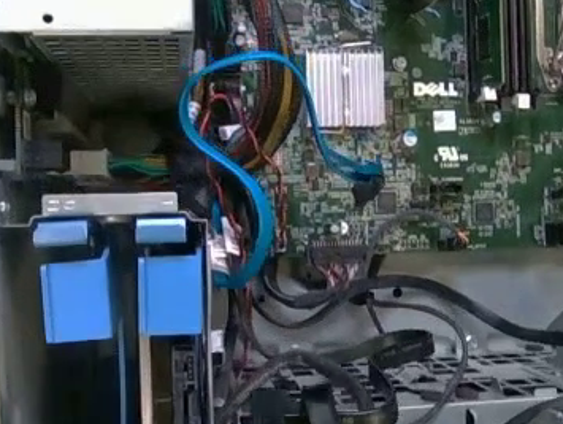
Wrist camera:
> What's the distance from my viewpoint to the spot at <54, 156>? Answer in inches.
Roughly 8.6 inches
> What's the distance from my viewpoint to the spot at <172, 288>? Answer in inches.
Roughly 8.1 inches
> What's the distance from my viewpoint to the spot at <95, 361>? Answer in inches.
Roughly 13.5 inches
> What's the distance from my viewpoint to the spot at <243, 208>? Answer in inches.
Roughly 11.7 inches
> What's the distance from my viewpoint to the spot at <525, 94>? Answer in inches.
Roughly 14.3 inches
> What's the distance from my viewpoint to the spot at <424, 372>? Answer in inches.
Roughly 13.1 inches
